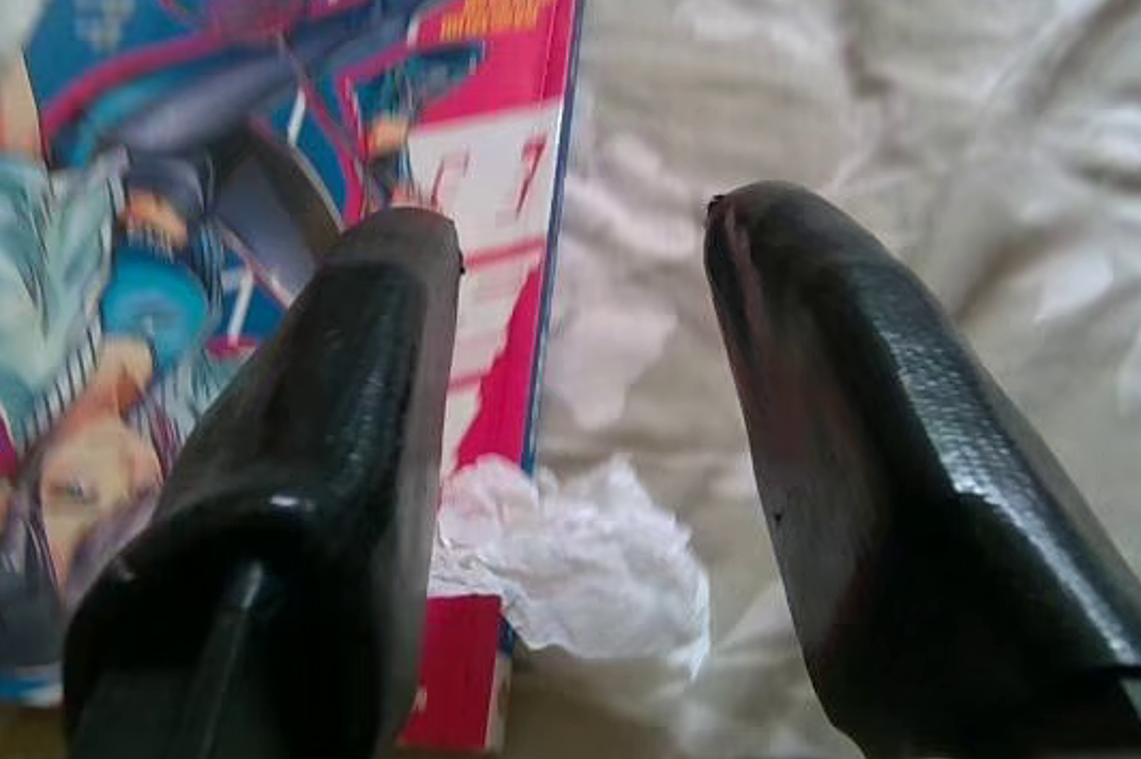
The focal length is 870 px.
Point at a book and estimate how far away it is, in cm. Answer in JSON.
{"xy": [202, 260], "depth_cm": 20.9}
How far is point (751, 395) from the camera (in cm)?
8.9
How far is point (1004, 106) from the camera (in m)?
0.262
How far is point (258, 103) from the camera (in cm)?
23.3
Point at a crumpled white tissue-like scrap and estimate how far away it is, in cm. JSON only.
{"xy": [575, 562], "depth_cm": 17.8}
